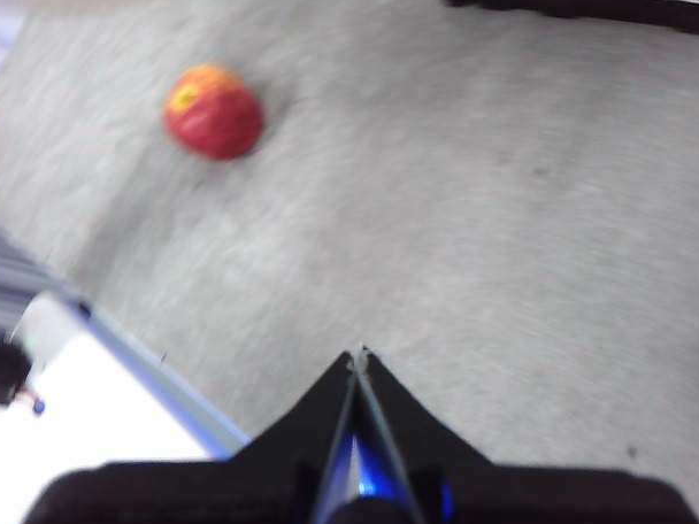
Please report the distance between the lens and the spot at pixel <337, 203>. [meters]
0.395 m.

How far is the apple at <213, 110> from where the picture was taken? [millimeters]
406 mm.

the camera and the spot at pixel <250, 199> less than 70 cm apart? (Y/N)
Y.

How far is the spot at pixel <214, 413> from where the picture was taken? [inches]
15.8 in.

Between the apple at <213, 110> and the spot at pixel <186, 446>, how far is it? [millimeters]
262 mm.

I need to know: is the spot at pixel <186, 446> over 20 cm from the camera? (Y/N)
Y.

